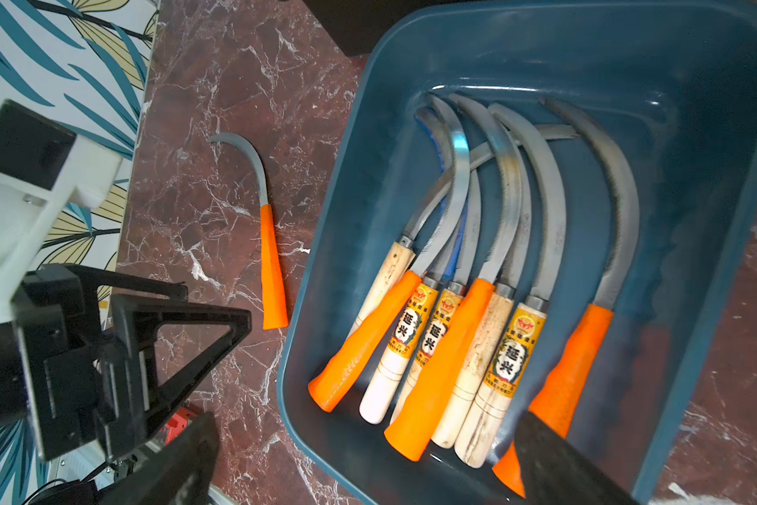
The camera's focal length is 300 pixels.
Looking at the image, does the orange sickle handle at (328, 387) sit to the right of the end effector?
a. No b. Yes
a
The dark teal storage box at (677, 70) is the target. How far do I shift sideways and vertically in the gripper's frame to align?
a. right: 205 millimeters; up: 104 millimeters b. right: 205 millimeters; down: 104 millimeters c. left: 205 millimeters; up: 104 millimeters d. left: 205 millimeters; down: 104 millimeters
a
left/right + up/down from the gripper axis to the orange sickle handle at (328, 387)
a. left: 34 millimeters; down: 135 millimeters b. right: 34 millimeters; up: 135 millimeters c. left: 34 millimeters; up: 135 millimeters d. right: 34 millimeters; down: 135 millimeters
a
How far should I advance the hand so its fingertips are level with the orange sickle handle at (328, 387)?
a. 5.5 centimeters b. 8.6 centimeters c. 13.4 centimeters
c
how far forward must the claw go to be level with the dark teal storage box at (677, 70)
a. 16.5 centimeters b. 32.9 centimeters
a
